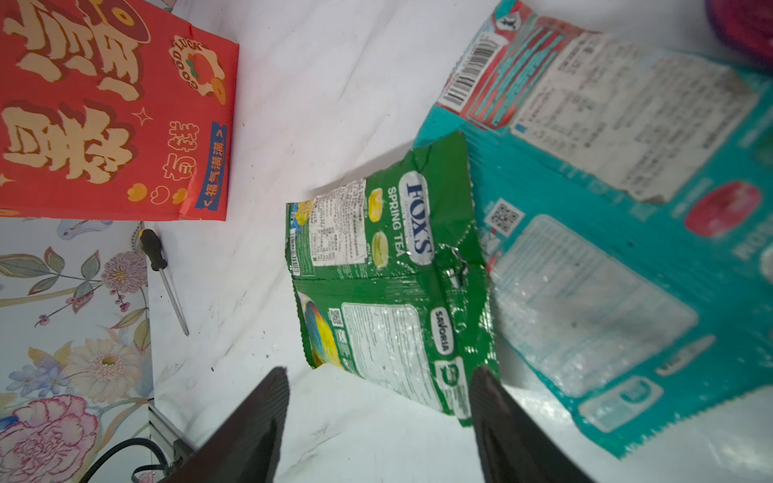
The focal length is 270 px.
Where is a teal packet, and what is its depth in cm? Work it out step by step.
Pixel: (606, 251)
Endpoints: (593, 33), (593, 441)
Size in pixels = 441 - 33 = 408 px
Physical size ≈ 15.8 cm
Depth = focal length * physical size / size in pixels = 270 * 15.8 / 408 = 10.5 cm
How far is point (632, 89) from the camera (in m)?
0.10
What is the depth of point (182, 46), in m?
0.28
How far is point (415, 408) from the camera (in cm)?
18.3
